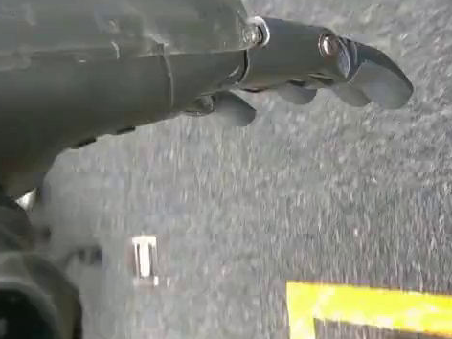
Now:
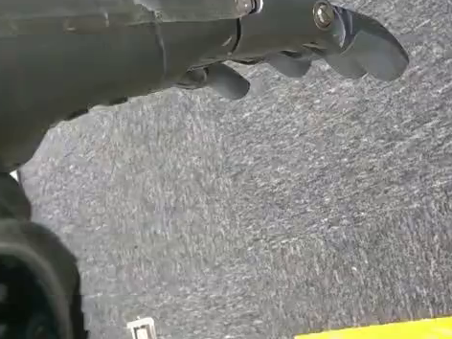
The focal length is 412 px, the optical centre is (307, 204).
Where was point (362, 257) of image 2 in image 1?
[365, 222]
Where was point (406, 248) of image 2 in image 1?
[410, 222]
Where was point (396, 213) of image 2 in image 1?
[408, 186]
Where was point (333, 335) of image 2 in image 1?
[324, 289]
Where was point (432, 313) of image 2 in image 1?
[422, 289]
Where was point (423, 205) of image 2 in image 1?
[436, 184]
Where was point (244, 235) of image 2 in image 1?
[254, 177]
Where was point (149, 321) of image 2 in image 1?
[152, 240]
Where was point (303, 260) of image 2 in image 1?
[307, 213]
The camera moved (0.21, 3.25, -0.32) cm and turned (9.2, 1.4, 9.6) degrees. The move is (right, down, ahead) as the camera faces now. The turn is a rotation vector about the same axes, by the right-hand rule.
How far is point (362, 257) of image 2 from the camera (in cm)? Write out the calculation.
In image 1: (365, 222)
Lens distortion: small
Corrected for the turn = (365, 222) rotated by (-9.2, -1.4, -9.6) degrees = (364, 280)
Parallax in y = 280 − 257 = 23 px
Pixels from centre = 280 − 204 = 76 px
Depth = (focal length × move down − pixels from centre × move ahead) / parallax = (412 × 3.25 − 76 × (-0.32)) / 23 = (1339 − (-24.32)) / 23 = 1363.32 / 23 = 59.3 cm
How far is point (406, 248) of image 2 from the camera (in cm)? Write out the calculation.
In image 1: (410, 222)
Lens distortion: small
Corrected for the turn = (410, 222) rotated by (-9.2, -1.4, -9.6) degrees = (408, 272)
Parallax in y = 272 − 248 = 24 px
Pixels from centre = 272 − 204 = 68 px
Depth = (focal length × move down − pixels from centre × move ahead) / parallax = (412 × 3.25 − 68 × (-0.32)) / 24 = (1339 − (-21.76)) / 24 = 1360.76 / 24 = 56.7 cm
